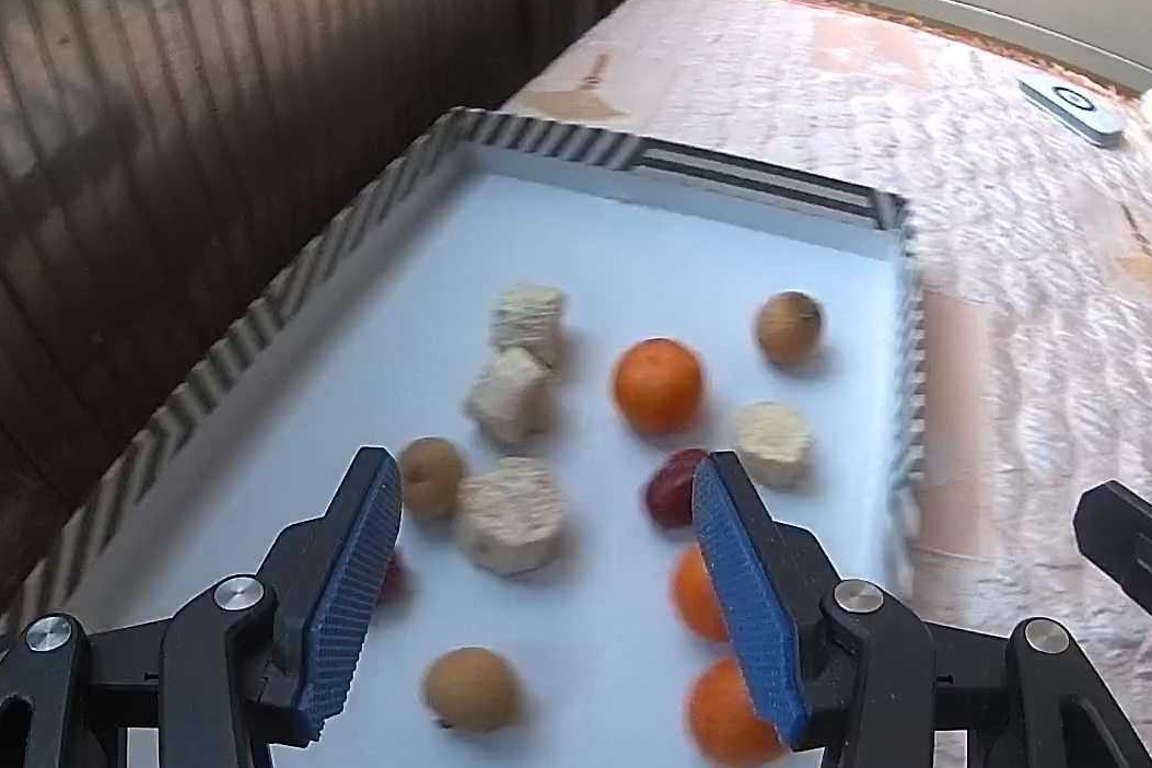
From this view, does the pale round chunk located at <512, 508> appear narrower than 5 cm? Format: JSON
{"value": true}

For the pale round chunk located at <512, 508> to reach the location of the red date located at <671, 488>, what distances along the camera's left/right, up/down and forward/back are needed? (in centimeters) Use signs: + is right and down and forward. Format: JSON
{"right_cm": 4.6, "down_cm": -0.3, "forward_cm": 0.6}

